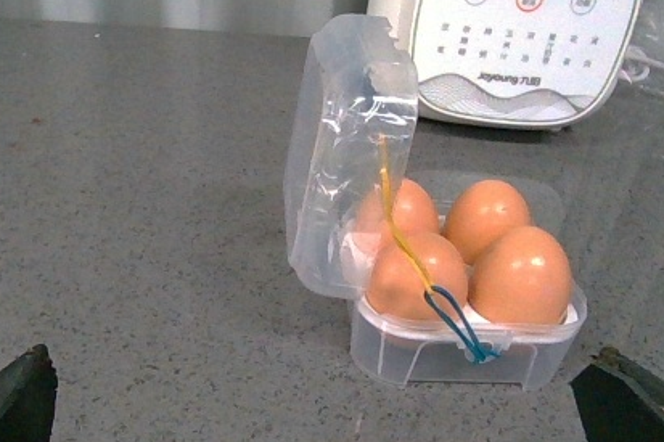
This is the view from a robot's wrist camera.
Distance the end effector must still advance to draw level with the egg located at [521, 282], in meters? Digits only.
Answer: 0.138
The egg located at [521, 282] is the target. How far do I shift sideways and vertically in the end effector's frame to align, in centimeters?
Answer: right 9.9 and down 7.7
